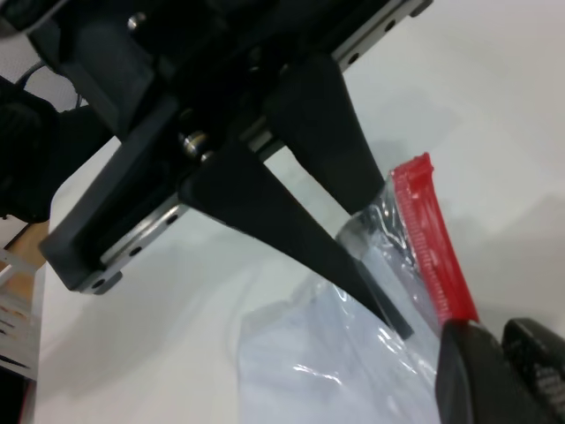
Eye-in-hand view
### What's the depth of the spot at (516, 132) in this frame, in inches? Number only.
11.8

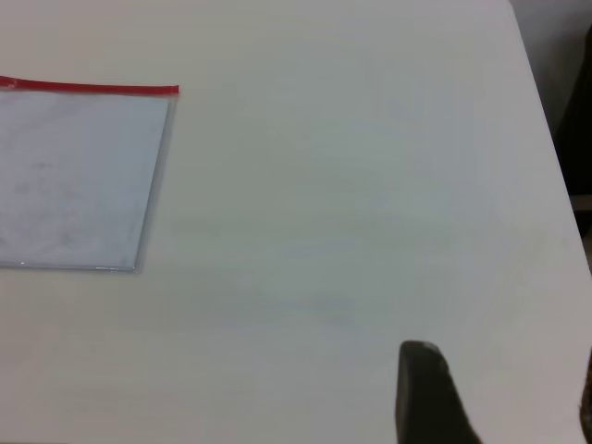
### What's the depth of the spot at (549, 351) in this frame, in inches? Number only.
18.9

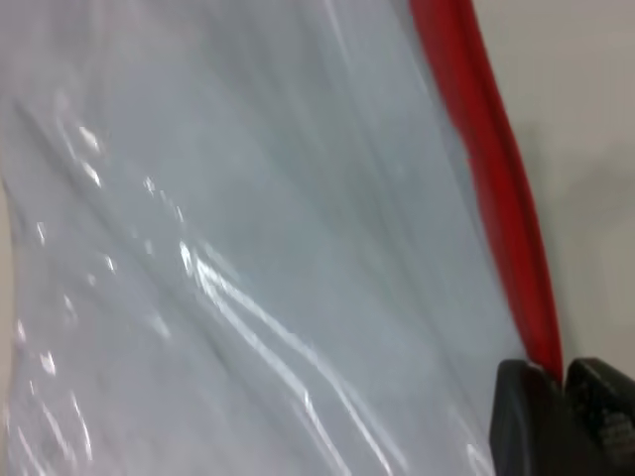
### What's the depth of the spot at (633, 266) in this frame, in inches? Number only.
7.6

